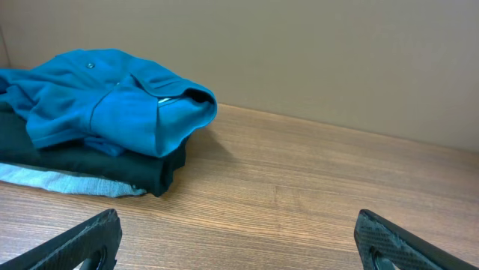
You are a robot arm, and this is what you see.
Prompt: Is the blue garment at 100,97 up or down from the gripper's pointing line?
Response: down

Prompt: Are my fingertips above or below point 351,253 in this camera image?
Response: above

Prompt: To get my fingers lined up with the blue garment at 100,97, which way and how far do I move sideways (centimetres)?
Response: 18.0 centimetres left

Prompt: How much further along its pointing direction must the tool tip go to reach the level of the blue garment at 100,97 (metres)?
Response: 0.231 metres

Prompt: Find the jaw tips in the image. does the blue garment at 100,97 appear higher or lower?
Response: higher

